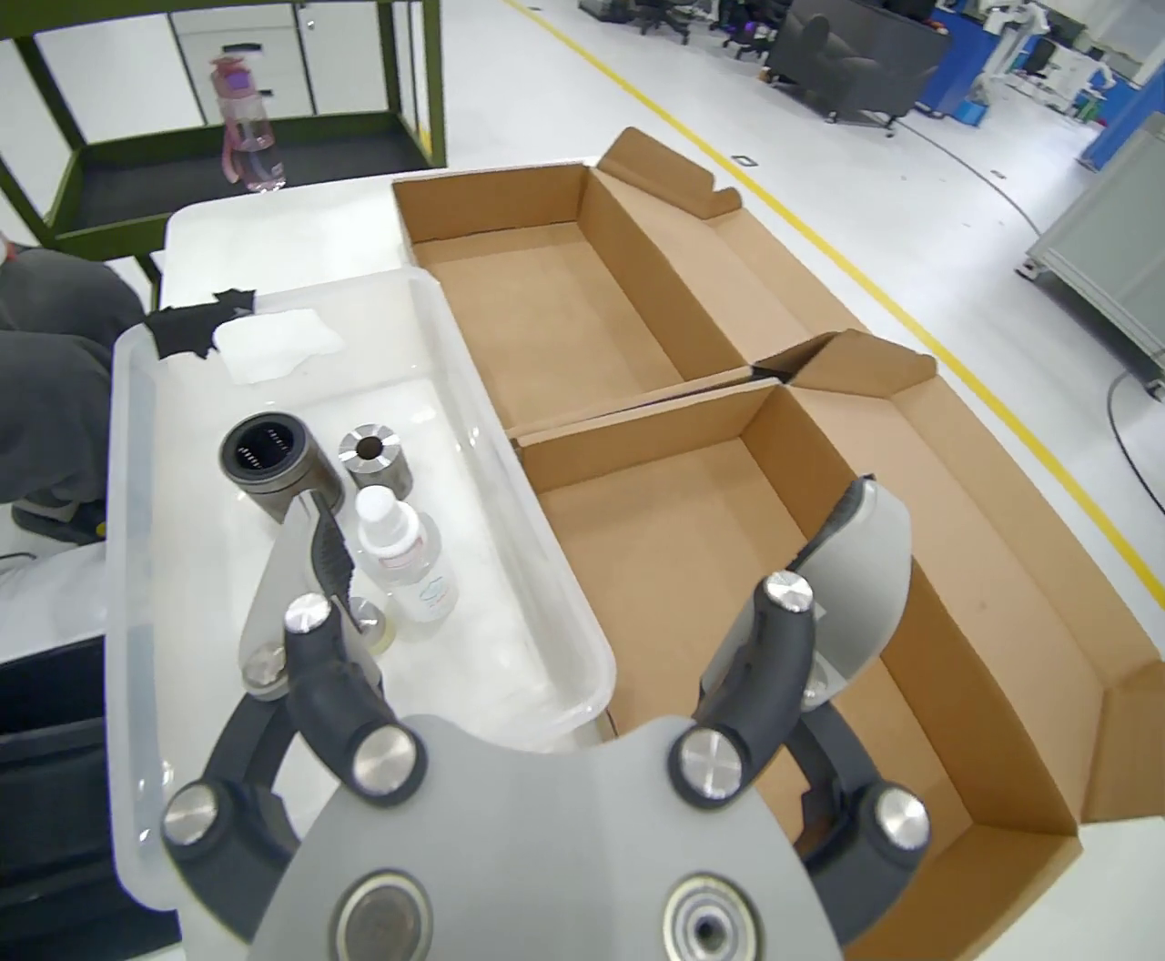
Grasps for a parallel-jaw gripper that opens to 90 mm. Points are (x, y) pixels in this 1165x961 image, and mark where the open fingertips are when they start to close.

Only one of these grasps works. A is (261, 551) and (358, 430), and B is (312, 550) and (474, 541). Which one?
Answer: B

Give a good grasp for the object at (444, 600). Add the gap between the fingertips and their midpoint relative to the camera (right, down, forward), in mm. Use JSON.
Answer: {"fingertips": [[326, 544], [462, 536]], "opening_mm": 63, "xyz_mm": [-84, 38, 209]}

